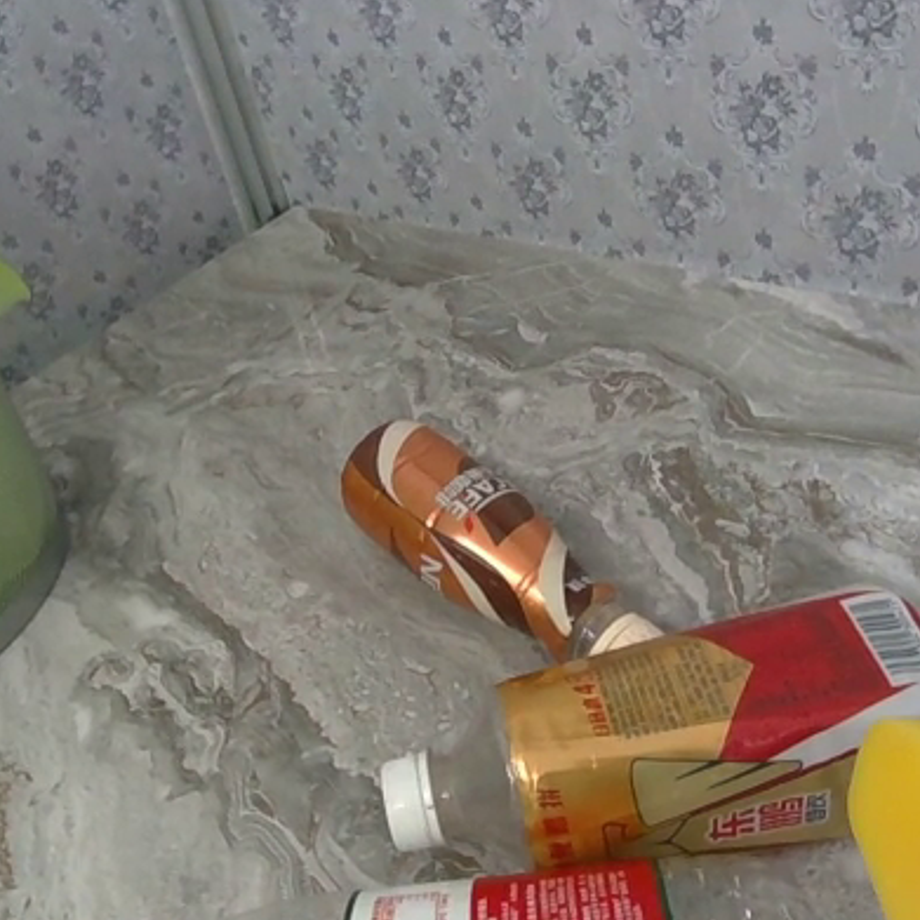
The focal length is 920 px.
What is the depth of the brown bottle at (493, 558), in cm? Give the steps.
True size ≈ 5.2 cm
Edge pixels: (459, 604), (533, 506)
Apparent size = √((533 − 459)² + (604 − 506)²) = 123 px
Distance = focal length × true size / apparent size = 920 × 5.2 / 123 = 38.9 cm
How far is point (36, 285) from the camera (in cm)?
76.4
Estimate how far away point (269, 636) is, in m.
0.435
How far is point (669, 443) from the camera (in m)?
0.478
